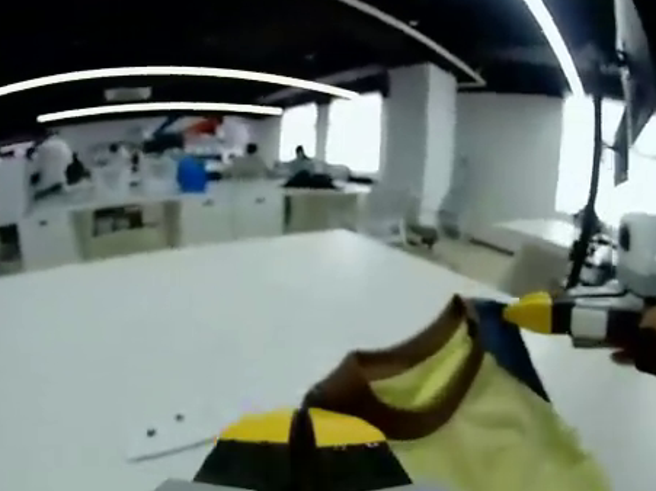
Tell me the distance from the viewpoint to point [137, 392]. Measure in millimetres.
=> 249
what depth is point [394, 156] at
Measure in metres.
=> 4.295
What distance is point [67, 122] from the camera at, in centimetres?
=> 405.1
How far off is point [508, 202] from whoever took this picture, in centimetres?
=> 393.0
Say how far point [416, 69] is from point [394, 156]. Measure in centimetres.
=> 137.4
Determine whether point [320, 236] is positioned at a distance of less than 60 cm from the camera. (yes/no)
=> No.
